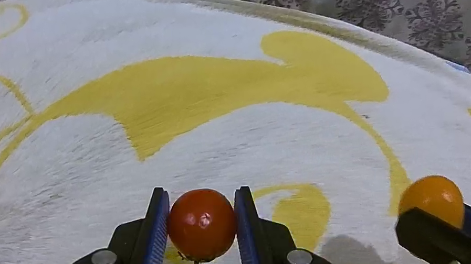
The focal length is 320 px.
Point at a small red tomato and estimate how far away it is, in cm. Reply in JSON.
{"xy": [200, 223], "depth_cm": 11.1}
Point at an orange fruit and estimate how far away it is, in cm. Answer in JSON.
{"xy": [436, 195], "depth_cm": 11.6}
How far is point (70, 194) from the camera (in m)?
0.173
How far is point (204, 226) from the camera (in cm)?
11.1
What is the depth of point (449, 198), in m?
0.114
